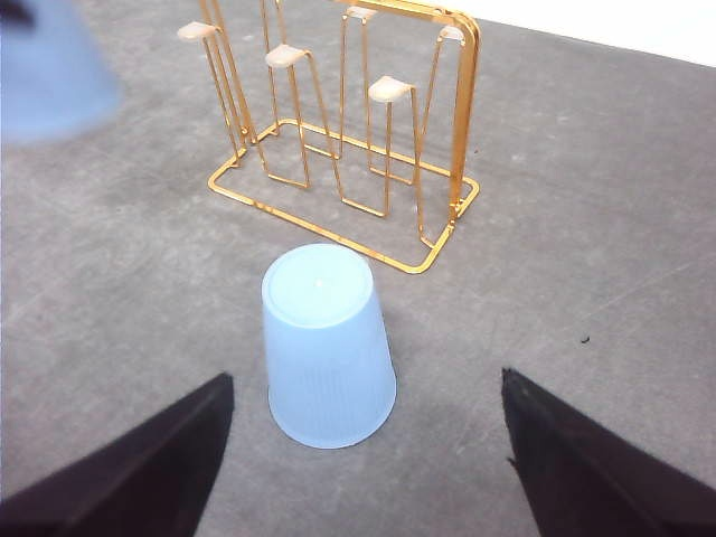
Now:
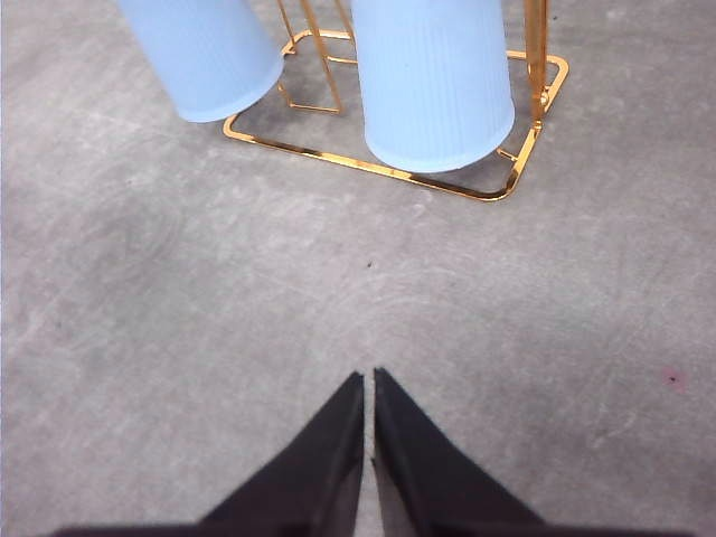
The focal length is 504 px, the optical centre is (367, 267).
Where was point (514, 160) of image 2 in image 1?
[431, 247]
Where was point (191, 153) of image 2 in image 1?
[178, 196]
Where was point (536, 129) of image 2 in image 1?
[450, 228]
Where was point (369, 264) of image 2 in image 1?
hidden
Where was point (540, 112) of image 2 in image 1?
[454, 216]
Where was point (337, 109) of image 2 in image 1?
[305, 184]
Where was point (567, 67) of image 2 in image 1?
[478, 188]
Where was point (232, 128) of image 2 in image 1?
[215, 182]
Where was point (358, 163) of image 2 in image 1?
[316, 228]
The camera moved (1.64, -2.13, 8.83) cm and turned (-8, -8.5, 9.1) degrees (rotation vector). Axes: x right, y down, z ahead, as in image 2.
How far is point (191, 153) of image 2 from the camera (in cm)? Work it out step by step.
Match in image 1: (178, 196)
Lens distortion: small
Corrected for the turn = (178, 196) rotated by (8, 8.5, -9.1) degrees = (242, 152)
Parallax in x = 242 - 191 = 51 px
Pixels from centre = 242 - 367 = -125 px
Depth = (focal length * move right - pixels from centre * move ahead) / parallax = (504 * 1.64 - (-125) * 8.83) / 51 = (826.56 - (-1103.75)) / 51 = 1930.31 / 51 = 37.8 cm
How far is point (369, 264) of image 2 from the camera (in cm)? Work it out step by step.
Match in image 1: hidden, so can't triangulate
Estimated depth: about 29.3 cm
